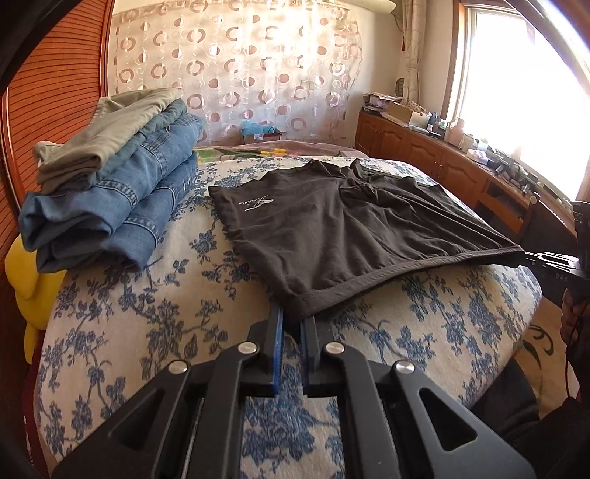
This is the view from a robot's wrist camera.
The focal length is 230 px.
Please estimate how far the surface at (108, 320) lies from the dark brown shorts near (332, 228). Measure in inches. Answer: About 8.8 in.
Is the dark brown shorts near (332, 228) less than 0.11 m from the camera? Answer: no
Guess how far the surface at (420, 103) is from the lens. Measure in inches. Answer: The surface at (420, 103) sits about 63.1 in away.
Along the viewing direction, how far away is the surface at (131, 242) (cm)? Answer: Around 16.0 cm.
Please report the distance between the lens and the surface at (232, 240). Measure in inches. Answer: The camera is 9.0 in from the surface at (232, 240).
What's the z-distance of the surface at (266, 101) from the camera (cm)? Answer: Maybe 172.0 cm.
